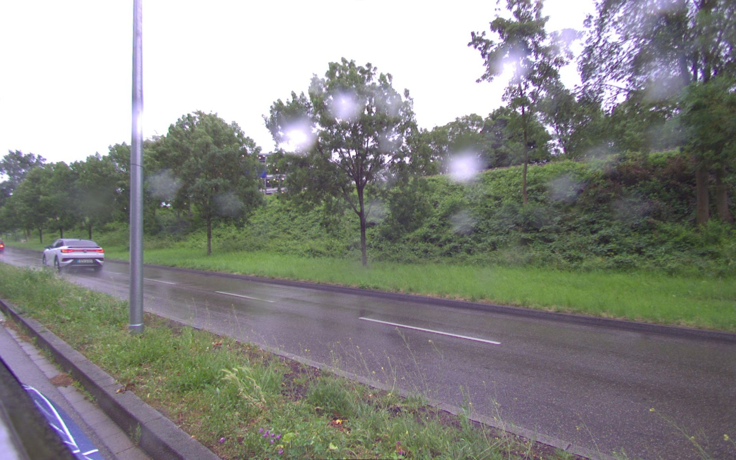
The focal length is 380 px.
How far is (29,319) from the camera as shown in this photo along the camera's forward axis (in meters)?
6.23

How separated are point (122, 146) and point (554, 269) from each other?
3804cm

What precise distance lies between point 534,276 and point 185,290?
11.6m

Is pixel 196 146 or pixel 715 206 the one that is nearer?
pixel 715 206

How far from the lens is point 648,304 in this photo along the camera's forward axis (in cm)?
787

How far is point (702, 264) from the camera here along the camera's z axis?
12.2 metres

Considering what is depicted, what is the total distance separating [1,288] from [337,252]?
49.0 ft

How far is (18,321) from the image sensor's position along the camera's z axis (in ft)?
20.3

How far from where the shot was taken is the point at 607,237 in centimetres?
1527

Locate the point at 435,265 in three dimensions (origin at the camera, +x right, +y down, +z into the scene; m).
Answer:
(3.31, 1.60, 17.38)

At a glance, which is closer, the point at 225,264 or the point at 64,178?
the point at 225,264

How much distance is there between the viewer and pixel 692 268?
39.3 feet

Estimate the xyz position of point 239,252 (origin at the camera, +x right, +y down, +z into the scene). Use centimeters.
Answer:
(-932, 170, 2896)

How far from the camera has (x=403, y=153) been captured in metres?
15.4

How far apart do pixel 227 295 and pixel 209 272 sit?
26.2 ft

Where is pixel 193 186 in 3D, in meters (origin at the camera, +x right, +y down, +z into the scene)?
(-11.82, -2.91, 26.81)

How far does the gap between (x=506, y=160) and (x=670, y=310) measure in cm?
4195

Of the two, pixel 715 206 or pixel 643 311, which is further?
pixel 715 206

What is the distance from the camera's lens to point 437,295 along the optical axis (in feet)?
34.7

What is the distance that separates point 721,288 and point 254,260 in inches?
796

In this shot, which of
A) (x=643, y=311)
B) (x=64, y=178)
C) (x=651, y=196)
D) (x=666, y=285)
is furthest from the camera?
(x=64, y=178)

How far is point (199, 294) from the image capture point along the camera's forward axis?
11240 mm

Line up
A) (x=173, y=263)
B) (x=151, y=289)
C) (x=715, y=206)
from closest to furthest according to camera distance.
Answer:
(x=151, y=289), (x=715, y=206), (x=173, y=263)
